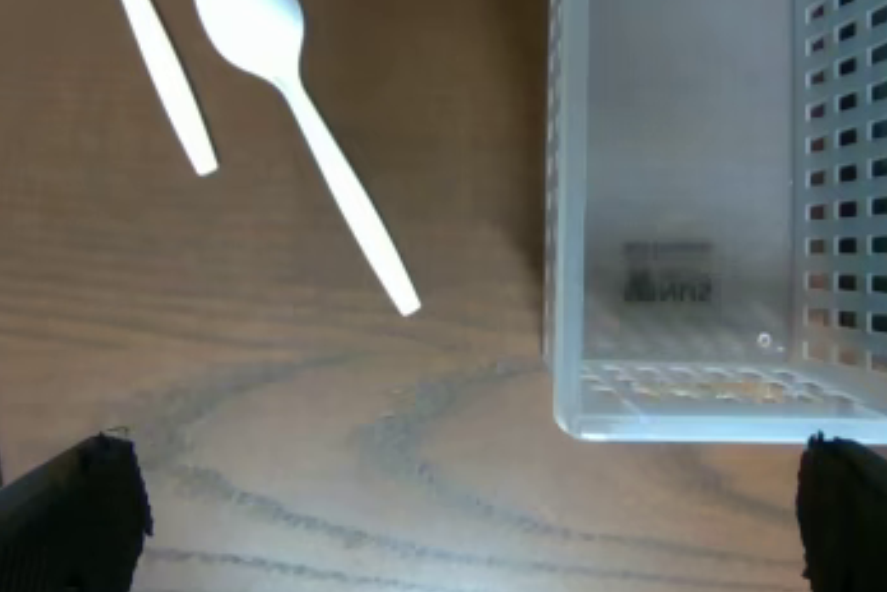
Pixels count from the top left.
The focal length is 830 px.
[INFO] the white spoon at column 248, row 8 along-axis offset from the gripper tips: 255mm
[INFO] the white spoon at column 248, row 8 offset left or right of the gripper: 85mm to the left
